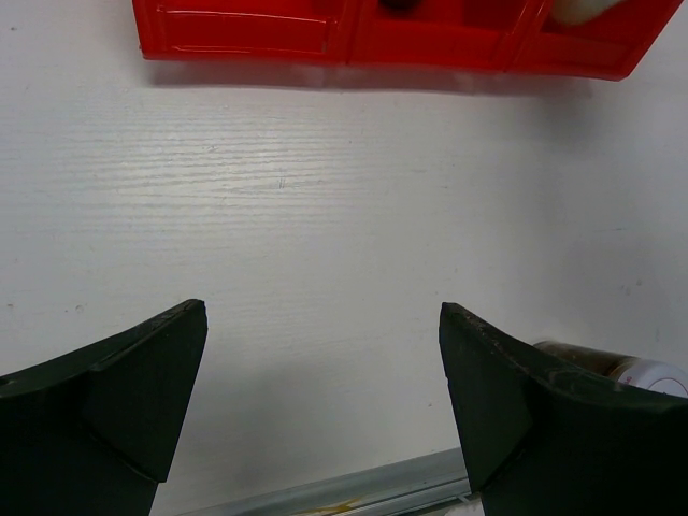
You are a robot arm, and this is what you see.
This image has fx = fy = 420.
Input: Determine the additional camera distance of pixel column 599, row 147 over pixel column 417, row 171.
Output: ~5 cm
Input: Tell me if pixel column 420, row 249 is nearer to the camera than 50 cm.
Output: yes
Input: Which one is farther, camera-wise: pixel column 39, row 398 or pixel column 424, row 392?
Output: pixel column 424, row 392
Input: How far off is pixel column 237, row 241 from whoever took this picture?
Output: ~27 cm
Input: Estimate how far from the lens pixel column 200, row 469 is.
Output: ~26 cm
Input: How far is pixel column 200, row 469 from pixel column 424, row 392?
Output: ~16 cm
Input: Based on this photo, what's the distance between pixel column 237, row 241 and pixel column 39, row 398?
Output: ~20 cm
